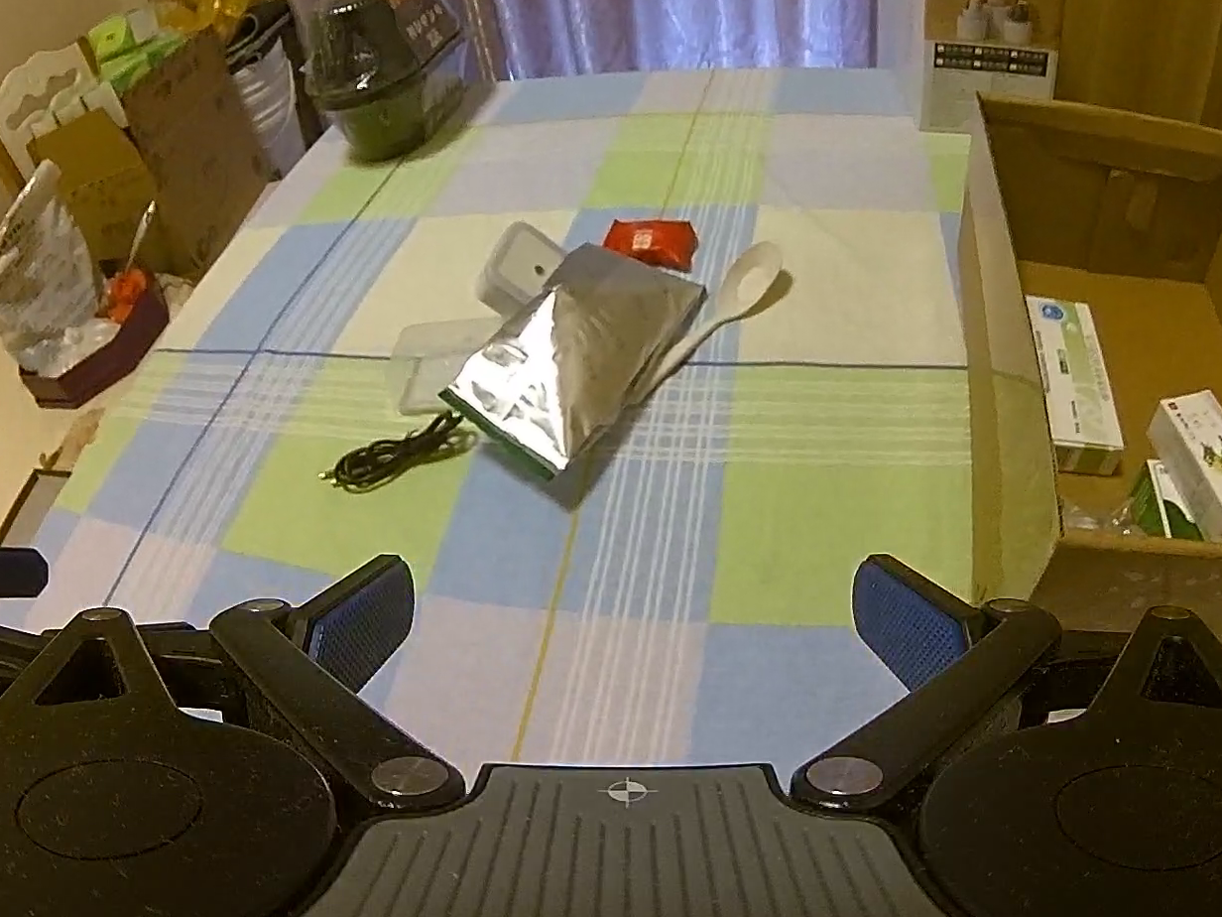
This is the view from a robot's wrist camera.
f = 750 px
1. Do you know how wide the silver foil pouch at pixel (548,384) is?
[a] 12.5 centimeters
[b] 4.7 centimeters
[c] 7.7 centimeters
[c]
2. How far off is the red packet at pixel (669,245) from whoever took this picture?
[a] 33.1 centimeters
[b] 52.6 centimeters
[b]
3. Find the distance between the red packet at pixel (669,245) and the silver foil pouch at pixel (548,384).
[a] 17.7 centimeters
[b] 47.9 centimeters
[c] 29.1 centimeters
[a]
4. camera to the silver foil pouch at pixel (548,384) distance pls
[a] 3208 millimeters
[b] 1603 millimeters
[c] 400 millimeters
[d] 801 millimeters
[c]
